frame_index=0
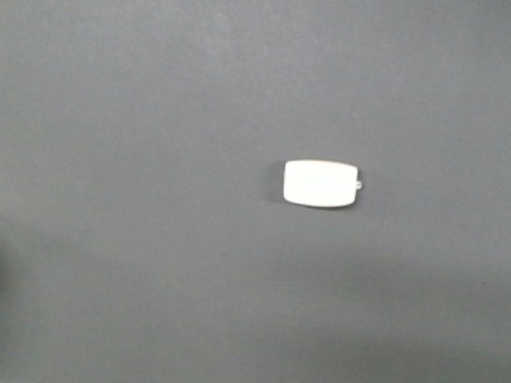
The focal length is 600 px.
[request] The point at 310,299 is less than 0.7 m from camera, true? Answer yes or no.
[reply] yes
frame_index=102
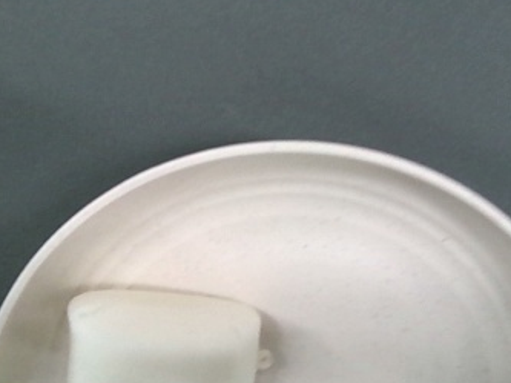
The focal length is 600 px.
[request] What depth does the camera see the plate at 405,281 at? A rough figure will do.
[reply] 0.20 m
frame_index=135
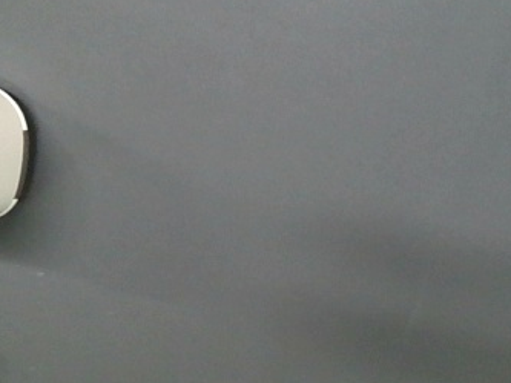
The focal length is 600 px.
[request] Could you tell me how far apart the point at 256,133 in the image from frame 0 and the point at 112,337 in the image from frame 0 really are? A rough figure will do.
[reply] 0.24 m
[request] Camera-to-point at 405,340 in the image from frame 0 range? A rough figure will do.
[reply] 0.54 m
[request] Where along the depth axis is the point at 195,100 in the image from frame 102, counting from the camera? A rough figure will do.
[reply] 0.20 m
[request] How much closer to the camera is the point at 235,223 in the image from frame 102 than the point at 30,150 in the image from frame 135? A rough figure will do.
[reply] 0.41 m
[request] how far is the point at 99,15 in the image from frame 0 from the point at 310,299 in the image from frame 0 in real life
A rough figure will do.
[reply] 0.32 m
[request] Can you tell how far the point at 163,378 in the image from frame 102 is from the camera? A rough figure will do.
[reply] 0.18 m
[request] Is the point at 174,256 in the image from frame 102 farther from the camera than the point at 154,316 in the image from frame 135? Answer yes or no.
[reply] no
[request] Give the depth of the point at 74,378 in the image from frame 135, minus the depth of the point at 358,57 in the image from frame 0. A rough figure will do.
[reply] 0.14 m
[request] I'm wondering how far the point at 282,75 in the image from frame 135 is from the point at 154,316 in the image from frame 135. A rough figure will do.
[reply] 0.28 m
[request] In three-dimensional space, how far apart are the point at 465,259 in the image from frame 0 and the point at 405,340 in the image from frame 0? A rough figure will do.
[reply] 0.09 m
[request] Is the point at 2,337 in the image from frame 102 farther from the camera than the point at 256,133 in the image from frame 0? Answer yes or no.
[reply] no
